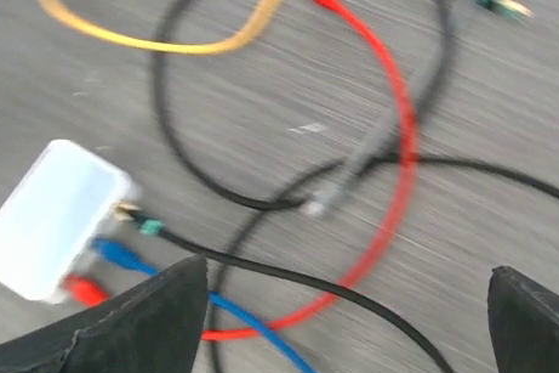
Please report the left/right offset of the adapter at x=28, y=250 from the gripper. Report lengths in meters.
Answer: Laterally, the adapter at x=28, y=250 lies away from the gripper tips by 0.222 m to the left.
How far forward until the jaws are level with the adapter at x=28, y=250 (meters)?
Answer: Projected onto the approach axis, the distance from the fingertips to the adapter at x=28, y=250 comes to 0.126 m.
